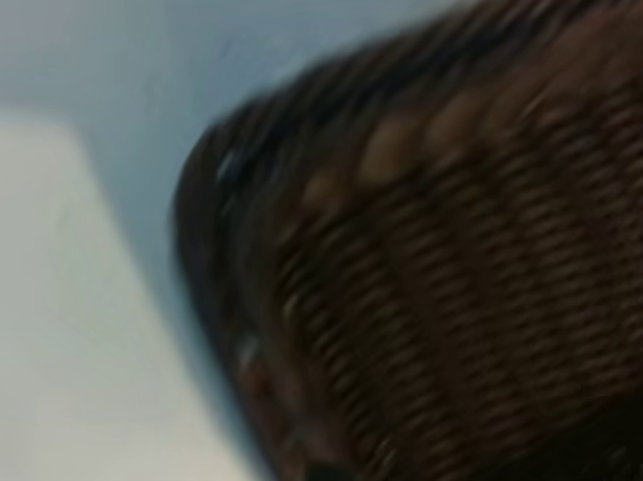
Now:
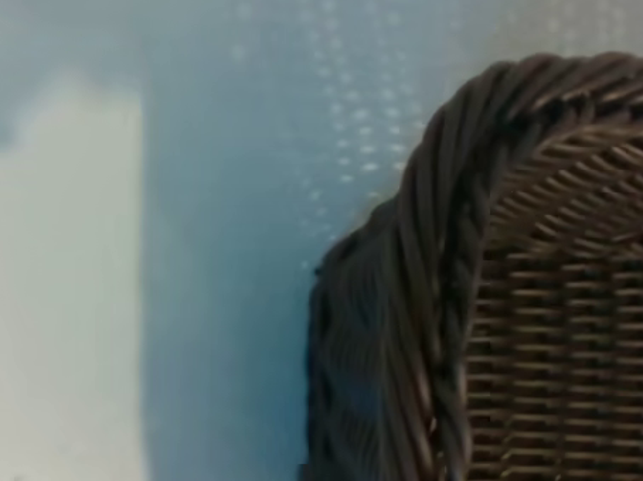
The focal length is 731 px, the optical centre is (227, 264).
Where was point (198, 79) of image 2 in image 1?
out of view
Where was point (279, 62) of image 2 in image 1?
out of view
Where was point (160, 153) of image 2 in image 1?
out of view
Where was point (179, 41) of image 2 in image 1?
out of view
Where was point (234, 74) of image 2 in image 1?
out of view
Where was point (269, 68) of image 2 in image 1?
out of view
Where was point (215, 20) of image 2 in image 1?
out of view
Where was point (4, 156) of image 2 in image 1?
out of view
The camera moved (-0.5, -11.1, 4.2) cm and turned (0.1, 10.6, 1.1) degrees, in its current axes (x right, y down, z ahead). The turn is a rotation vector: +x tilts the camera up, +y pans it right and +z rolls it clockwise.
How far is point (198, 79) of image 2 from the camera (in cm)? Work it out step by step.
In image 1: out of view, so can't triangulate
Estimated depth ≈ 25.7 cm
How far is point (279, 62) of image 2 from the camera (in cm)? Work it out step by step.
In image 1: out of view, so can't triangulate
Estimated depth ≈ 26.1 cm
